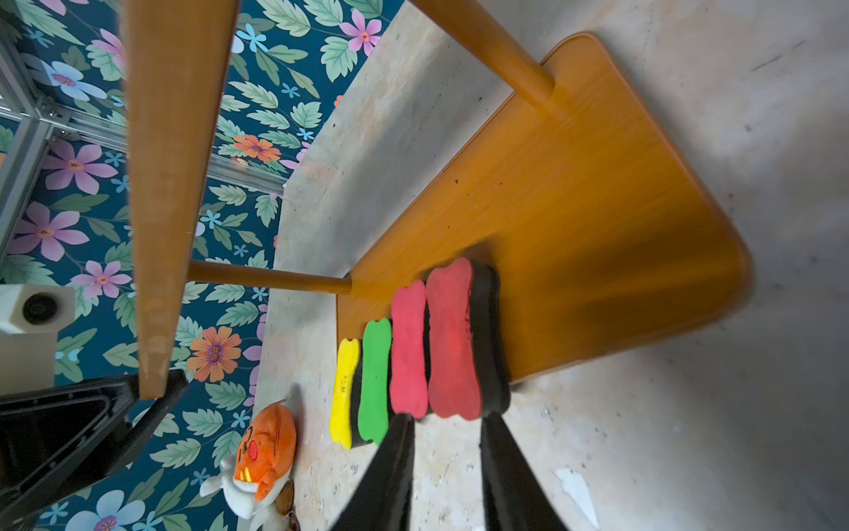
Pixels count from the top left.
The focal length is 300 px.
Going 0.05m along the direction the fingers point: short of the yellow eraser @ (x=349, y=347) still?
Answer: Yes.
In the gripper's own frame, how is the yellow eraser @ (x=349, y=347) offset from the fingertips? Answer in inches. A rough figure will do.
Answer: Left: 3in, down: 3in, forward: 5in.
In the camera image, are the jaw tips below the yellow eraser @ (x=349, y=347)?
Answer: Yes.
